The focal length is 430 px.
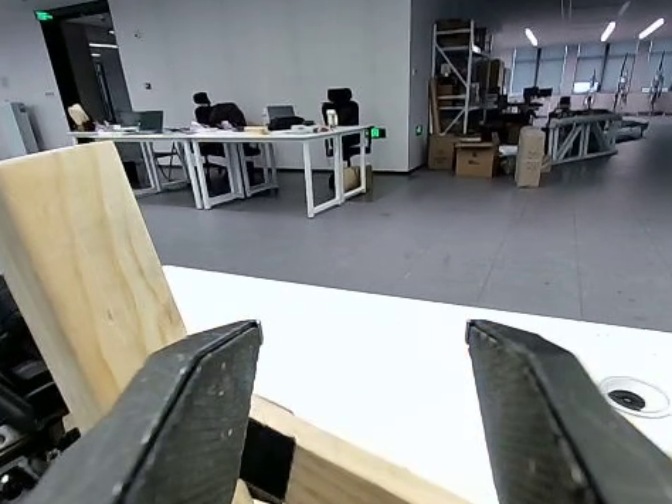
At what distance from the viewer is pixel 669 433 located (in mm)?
306

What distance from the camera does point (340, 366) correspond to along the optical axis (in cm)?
43.5

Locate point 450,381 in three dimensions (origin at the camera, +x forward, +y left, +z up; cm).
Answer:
(39.4, -10.9, -12.4)

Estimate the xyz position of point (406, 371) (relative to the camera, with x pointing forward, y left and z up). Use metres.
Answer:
(0.416, -0.070, -0.119)

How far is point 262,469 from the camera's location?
11.6 centimetres

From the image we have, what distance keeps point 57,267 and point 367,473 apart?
0.10 m

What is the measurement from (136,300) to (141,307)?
0.68 inches

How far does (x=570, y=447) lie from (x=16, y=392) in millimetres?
209

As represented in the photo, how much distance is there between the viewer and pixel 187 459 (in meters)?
0.06

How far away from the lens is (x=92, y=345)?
117 mm

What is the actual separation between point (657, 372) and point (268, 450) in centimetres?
41.7

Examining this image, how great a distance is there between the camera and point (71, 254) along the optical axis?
0.388ft

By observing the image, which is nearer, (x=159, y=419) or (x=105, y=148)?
(x=159, y=419)

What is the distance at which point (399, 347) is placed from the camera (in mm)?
459

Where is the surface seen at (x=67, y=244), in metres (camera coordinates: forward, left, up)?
(0.117, 0.068, 0.001)

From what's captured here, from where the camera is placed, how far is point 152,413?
0.193 feet

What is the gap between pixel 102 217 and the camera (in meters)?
0.12

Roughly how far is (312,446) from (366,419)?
10.40 inches

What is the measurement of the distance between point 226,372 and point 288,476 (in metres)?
0.06
